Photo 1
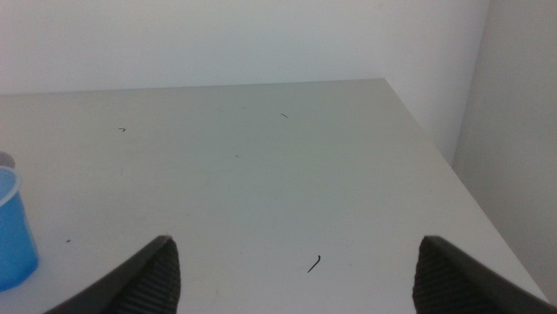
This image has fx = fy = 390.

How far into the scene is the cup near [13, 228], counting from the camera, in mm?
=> roughly 287 millimetres
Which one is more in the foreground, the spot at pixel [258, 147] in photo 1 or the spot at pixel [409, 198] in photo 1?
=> the spot at pixel [409, 198] in photo 1
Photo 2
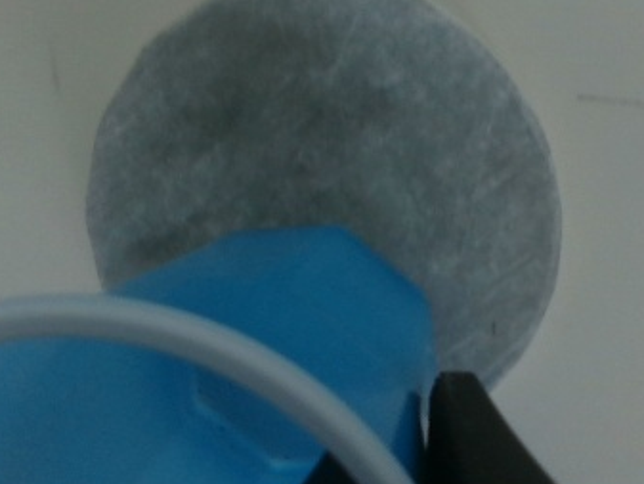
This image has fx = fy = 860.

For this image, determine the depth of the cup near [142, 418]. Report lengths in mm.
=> roughly 147 millimetres
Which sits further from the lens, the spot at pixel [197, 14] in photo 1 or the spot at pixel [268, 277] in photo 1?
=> the spot at pixel [197, 14] in photo 1
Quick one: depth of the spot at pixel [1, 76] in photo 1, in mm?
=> roughly 601 millimetres
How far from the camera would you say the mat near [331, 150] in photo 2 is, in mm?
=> roughly 146 millimetres
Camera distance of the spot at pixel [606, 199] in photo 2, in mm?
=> roughly 154 millimetres
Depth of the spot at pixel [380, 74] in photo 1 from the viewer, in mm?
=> roughly 647 millimetres
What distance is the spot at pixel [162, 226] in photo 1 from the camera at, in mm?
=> roughly 348 millimetres
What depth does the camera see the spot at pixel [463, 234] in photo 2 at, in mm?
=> roughly 151 millimetres
